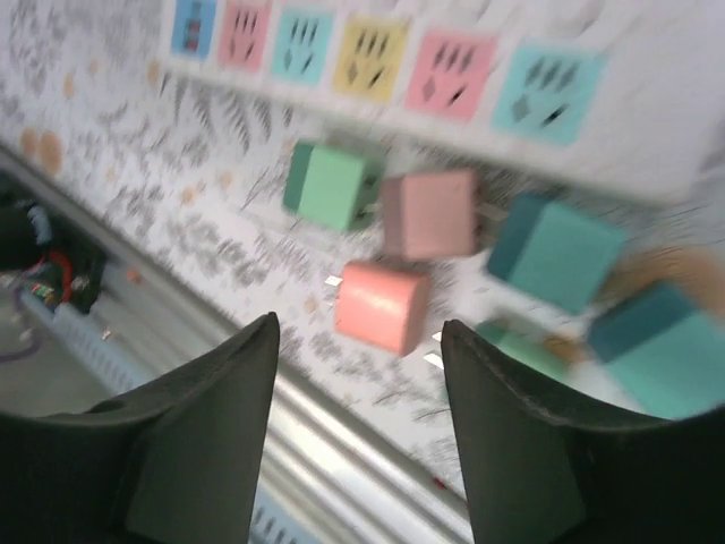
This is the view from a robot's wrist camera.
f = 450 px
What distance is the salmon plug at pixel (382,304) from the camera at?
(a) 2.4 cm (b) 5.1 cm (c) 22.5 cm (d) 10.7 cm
(c)
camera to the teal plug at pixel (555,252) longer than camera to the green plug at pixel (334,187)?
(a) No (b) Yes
(a)
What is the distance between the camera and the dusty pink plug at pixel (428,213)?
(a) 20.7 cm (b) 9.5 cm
(a)
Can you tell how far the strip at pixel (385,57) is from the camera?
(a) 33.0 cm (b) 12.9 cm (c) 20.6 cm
(c)
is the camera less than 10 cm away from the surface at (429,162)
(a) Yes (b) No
(b)
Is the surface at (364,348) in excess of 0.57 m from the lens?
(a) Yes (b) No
(b)
